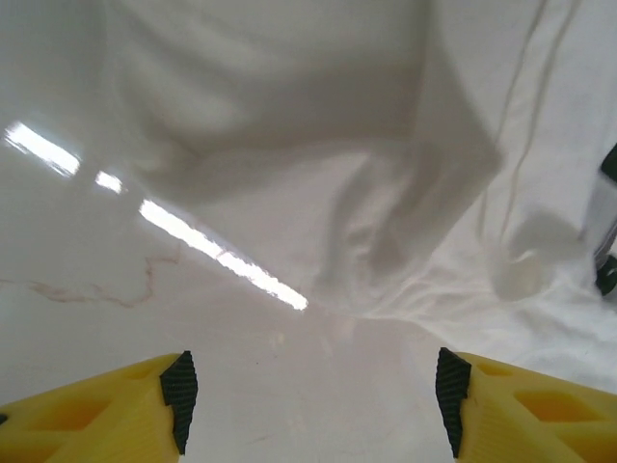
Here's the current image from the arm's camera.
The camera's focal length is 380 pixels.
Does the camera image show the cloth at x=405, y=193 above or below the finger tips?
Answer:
above
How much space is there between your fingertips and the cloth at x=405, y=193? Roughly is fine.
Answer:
0.09 m
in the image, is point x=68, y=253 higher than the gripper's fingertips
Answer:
yes
